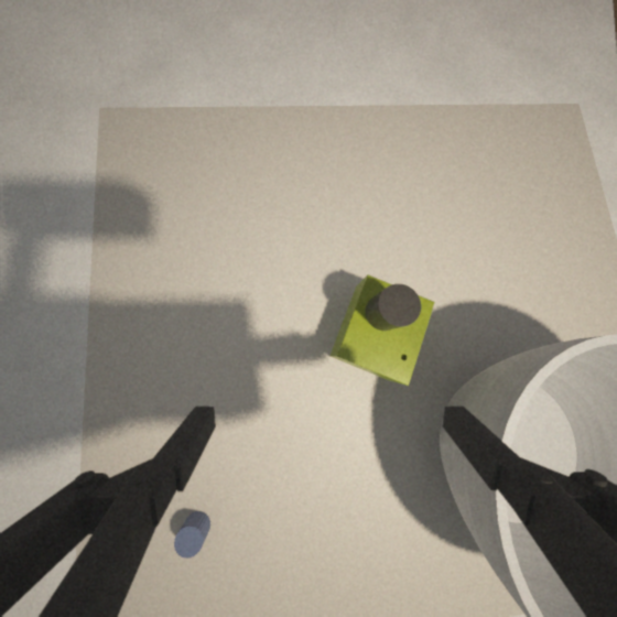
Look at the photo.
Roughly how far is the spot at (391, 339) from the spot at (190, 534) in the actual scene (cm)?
19.2
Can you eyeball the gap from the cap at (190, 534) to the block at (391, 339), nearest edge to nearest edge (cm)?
14.9
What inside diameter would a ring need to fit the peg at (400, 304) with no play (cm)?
2.7
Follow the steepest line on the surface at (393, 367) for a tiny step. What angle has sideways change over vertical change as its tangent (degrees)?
90
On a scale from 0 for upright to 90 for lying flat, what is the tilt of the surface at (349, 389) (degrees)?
90
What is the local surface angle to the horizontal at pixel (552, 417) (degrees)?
0
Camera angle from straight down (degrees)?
10
